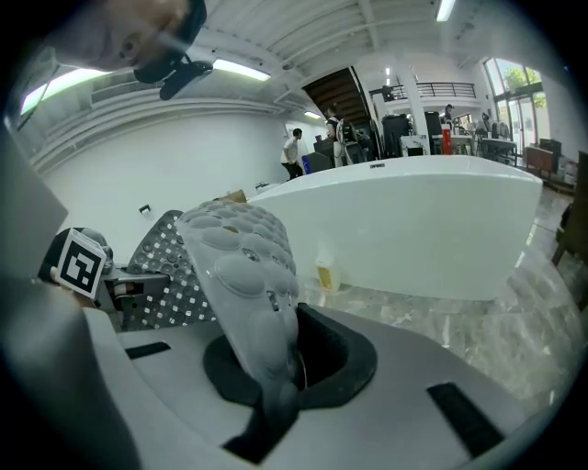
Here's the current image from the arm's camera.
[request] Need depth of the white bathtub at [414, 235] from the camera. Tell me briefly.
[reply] Somewhere near 0.405 meters.
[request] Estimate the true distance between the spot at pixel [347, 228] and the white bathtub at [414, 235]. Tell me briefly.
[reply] I get 0.256 meters.
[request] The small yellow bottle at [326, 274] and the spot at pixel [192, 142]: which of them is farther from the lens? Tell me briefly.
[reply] That's the spot at pixel [192, 142].
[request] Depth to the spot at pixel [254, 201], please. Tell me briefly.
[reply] Roughly 0.772 meters from the viewpoint.
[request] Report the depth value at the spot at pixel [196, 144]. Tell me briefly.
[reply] The depth is 1.991 meters.
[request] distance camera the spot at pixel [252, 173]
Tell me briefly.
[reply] Depth: 3.084 meters.
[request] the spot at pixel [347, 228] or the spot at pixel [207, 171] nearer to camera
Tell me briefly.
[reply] The spot at pixel [347, 228] is closer to the camera.
